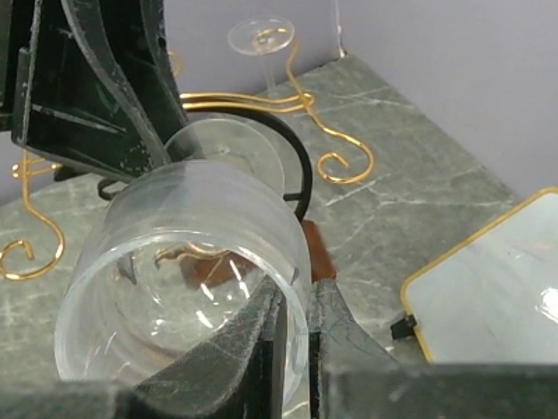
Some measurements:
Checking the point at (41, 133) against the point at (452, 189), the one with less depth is the point at (41, 133).
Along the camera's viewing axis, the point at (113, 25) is 0.287 m out.
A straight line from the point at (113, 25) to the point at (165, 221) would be 0.158 m long.
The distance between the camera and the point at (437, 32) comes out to 0.730 m.
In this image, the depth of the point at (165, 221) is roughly 0.171 m.
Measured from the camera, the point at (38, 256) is 0.778 m away.
